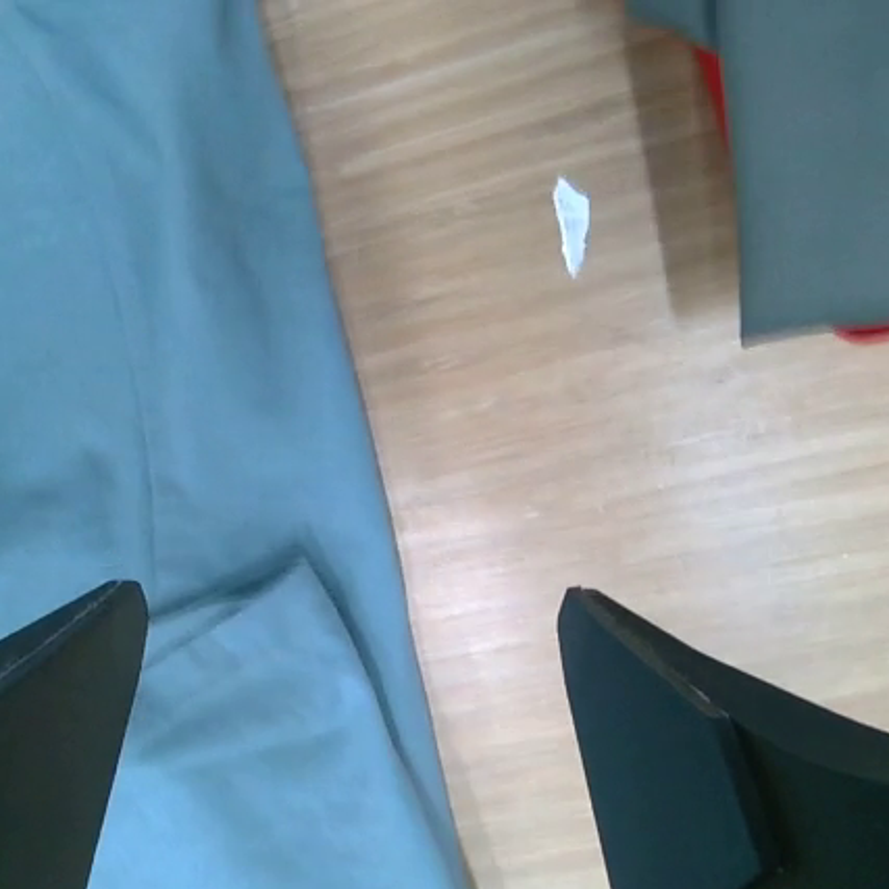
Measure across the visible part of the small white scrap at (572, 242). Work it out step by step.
Physical size ≈ 2.7 cm
Edges: (572, 186), (572, 275)
Size in the image = 275 - 186 = 89 px
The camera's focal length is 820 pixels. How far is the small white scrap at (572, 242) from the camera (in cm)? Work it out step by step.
Distance from the camera = focal length · physical size / size in the image = 820 · 2.7 / 89 = 24.9 cm
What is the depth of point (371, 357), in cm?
26.9
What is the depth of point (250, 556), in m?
0.294
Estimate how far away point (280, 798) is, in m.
0.308
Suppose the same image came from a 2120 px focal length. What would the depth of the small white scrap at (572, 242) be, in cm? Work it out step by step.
Distance from the camera = focal length · physical size / size in the image = 2120 · 2.7 / 89 = 64.3 cm
